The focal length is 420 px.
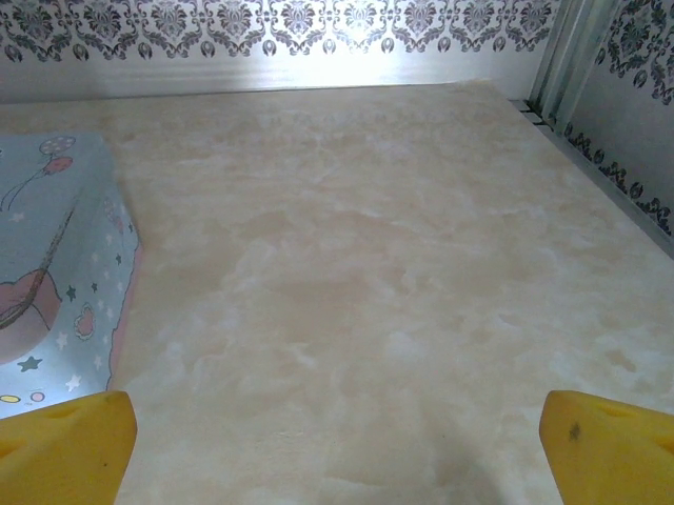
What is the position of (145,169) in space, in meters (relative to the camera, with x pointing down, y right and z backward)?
(-0.068, -0.150, -0.322)

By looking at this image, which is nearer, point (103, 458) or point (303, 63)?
point (103, 458)

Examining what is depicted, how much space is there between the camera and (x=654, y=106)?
1.159 ft

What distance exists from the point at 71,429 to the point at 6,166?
0.549ft

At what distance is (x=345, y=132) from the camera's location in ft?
1.217

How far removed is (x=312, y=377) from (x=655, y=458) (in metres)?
0.150

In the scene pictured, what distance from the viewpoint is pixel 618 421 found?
74 mm

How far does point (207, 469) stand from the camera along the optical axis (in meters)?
0.166

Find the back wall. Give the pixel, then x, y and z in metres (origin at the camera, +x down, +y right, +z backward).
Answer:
(348,63), at (-0.201, 0.011, -0.429)

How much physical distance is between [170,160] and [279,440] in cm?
24.7

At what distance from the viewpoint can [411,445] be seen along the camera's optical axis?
0.572ft

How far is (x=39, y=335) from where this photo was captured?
0.137 m

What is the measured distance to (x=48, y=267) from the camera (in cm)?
14.4

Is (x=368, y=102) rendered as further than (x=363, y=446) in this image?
Yes

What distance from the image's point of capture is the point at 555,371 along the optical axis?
20.1cm

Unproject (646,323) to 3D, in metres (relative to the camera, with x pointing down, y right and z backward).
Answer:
(0.036, 0.168, -0.223)

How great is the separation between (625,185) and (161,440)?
0.433m

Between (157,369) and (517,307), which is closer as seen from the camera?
(157,369)
